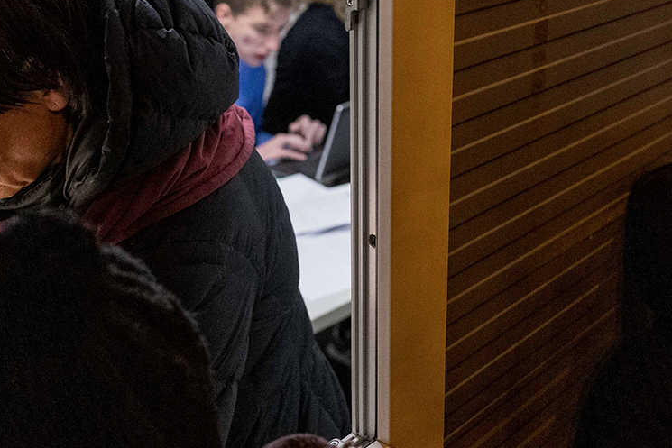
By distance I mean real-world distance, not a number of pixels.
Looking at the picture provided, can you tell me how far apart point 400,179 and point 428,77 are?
0.15 metres

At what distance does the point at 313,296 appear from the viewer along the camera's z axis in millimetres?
2683

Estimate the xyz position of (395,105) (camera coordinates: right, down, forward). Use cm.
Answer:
(8, -17, 141)

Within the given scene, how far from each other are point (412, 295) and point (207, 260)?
0.41 m

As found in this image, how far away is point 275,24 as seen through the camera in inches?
154

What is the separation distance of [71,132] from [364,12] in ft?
1.42

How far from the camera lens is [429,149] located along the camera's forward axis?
1498 millimetres

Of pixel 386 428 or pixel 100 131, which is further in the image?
pixel 386 428

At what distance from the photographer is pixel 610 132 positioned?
1.99 meters

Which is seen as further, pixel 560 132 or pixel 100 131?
pixel 560 132

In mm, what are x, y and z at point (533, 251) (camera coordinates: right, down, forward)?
(366, 50, 1841)

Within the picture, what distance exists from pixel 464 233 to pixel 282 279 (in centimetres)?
36

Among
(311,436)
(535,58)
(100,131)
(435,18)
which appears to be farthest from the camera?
(535,58)

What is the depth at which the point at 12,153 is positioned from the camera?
4.02 feet

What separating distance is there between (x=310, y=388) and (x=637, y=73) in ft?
3.22

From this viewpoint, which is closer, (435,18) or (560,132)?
(435,18)

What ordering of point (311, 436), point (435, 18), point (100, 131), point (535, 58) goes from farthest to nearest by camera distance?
point (535, 58)
point (435, 18)
point (100, 131)
point (311, 436)

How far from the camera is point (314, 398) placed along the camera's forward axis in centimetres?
157

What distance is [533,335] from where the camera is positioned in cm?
191

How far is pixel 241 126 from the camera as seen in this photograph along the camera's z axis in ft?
4.66

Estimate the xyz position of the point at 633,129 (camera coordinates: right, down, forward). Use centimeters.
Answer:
(62, -20, 207)

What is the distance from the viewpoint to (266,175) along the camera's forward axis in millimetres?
1462

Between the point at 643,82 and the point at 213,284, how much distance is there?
1.20 m
